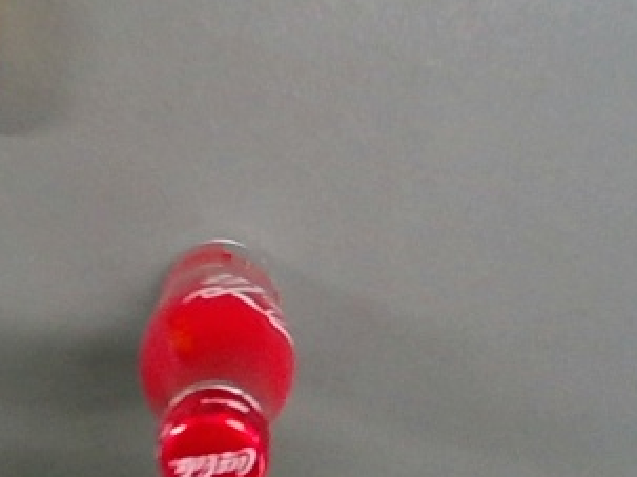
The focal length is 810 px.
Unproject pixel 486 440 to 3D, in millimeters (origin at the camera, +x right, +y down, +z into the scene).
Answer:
(79, 96, 397)

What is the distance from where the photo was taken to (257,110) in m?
0.36

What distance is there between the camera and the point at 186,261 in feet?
1.13

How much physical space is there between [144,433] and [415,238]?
0.15 meters

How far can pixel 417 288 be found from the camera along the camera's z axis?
0.38 meters

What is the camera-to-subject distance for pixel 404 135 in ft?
1.21

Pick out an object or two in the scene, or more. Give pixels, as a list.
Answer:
- coke bottle (215, 372)

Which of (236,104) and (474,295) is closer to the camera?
(236,104)

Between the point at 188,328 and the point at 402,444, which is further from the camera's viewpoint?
the point at 402,444

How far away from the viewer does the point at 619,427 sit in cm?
40.5

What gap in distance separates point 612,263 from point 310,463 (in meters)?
0.17

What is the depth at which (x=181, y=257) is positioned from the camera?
35.8 cm

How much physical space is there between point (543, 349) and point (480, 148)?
0.10 m

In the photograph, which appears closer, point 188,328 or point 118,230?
point 188,328

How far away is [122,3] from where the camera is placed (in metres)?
0.34

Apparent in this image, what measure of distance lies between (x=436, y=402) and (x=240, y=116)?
0.531 ft

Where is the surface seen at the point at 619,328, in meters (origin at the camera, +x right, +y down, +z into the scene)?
(0.140, 0.042, 0.398)

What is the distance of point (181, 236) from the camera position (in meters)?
0.36
